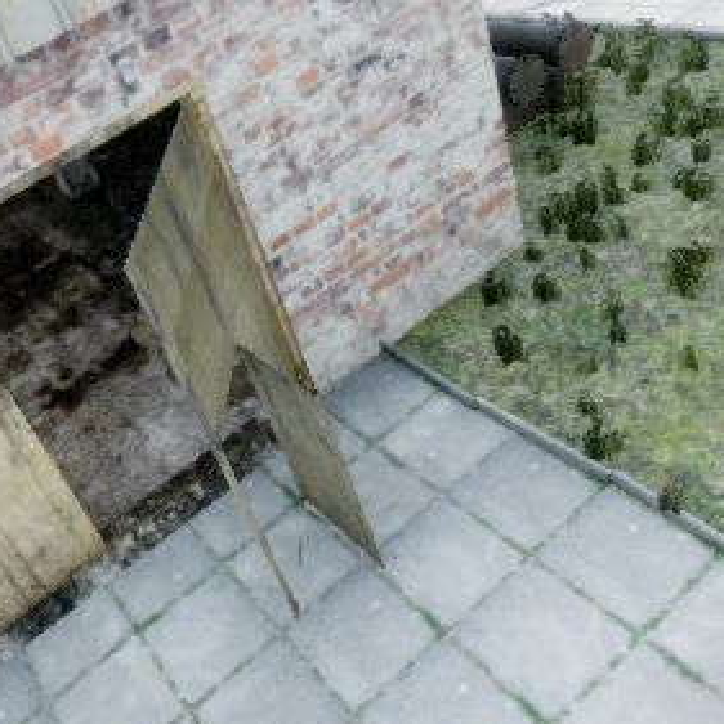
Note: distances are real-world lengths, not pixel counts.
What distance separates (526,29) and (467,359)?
603cm

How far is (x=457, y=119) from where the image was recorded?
9329mm

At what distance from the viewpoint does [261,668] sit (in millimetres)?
7345

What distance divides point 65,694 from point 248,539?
2.19 meters

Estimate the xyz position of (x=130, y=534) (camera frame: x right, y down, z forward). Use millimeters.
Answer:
(-2466, 1798, 8605)

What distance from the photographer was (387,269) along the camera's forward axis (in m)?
9.54

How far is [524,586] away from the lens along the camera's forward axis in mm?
7468

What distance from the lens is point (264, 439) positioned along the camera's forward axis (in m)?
9.25

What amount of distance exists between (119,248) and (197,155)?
6875mm

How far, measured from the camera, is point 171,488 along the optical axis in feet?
29.4

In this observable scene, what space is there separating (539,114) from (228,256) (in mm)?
7704

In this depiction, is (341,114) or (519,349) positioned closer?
(341,114)

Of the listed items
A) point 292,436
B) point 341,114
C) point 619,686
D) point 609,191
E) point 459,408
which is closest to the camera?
point 619,686

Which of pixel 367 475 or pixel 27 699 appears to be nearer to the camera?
pixel 27 699

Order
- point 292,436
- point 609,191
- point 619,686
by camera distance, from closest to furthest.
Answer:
point 619,686, point 292,436, point 609,191

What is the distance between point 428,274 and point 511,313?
1012 mm

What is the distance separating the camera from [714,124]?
1179 centimetres

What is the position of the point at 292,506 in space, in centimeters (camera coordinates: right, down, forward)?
(-76, 142, 858)

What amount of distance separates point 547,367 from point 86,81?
5.55m

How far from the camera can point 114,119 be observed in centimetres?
666

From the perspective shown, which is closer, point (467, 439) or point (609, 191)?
point (467, 439)

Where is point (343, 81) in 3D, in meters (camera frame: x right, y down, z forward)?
(-0.20, -2.82, 8.10)

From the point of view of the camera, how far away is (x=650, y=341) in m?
9.22
